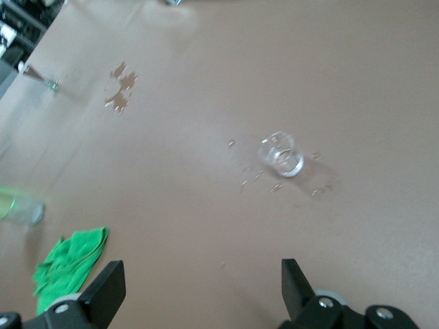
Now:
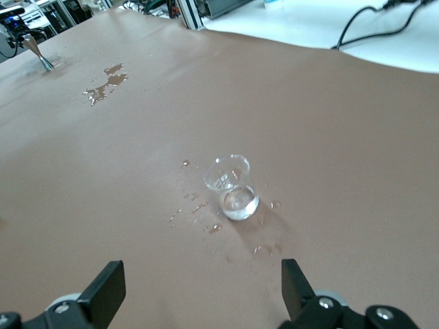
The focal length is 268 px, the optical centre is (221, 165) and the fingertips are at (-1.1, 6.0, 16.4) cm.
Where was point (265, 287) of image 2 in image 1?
[328, 216]
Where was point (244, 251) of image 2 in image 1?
[304, 197]
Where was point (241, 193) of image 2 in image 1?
[288, 156]
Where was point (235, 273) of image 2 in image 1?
[303, 213]
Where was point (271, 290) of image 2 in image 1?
[333, 217]
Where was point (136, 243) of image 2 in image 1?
[222, 215]
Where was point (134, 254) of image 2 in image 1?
[225, 223]
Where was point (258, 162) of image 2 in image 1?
[292, 126]
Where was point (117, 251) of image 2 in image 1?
[210, 225]
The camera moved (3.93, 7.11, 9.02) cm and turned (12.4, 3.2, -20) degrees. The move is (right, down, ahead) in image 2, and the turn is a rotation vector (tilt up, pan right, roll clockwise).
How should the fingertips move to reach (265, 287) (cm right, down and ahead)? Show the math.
In image 1: (328, 216)
Lens distortion: small
Without the rotation = (328, 216) rotated by (-12.4, -3.2, 20) degrees = (284, 311)
Disparity in y = 311 - 287 = 24 px
Pixels from centre = 311 - 165 = 146 px
Depth = (focal length × move down - pixels from centre × move ahead) / disparity = (268 × 7.11 - 146 × 9.02) / 24 = (1905.48 - 1316.92) / 24 = 588.56 / 24 = 24.5 cm
Right of the camera = (x - centre x) × depth / focal length = (265 - 221) × 24.5 / 268 = 4.0 cm
Down from the camera = (y - centre y) × depth / focal length = (287 - 165) × 24.5 / 268 = 11.2 cm
Offset = (right, down, depth) - fingertips = (4.0, 11.2, 24.5) - (-1.1, 6.0, 16.4) = (5.1, 5.2, 8.1) cm
Would the fingertips close on that exact spot? no
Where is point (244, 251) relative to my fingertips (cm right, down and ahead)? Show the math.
In image 1: (304, 197)
Lens distortion: small
Without the rotation = (304, 197) rotated by (-12.4, -3.2, 20) degrees = (266, 282)
Disparity in y = 282 - 251 = 31 px
Pixels from centre = 282 - 165 = 117 px
Depth = (focal length × move down - pixels from centre × move ahead) / disparity = (268 × 7.11 - 117 × 9.02) / 31 = (1905.48 - 1055.34) / 31 = 850.14 / 31 = 27.4 cm
Right of the camera = (x - centre x) × depth / focal length = (244 - 221) × 27.4 / 268 = 2.4 cm
Down from the camera = (y - centre y) × depth / focal length = (251 - 165) × 27.4 / 268 = 8.8 cm
Offset = (right, down, depth) - fingertips = (2.4, 8.8, 27.4) - (-1.1, 6.0, 16.4) = (3.5, 2.8, 11.0) cm
Would the fingertips close on that exact spot? no
